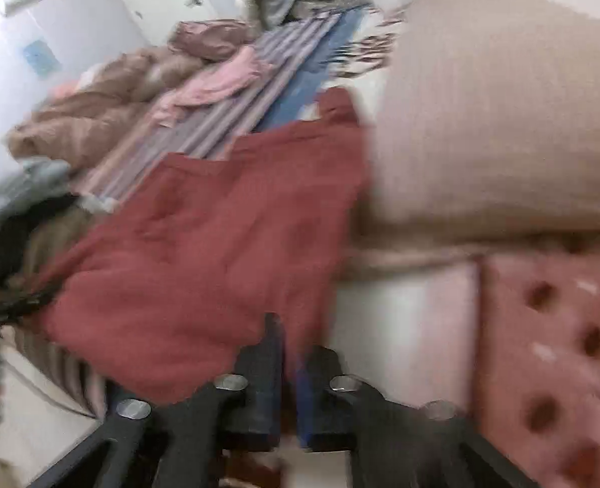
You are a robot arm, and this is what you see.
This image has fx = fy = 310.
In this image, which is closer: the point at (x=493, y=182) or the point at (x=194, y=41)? The point at (x=493, y=182)
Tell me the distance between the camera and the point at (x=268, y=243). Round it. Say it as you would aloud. Nineteen centimetres
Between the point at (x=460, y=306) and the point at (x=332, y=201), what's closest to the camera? The point at (x=460, y=306)
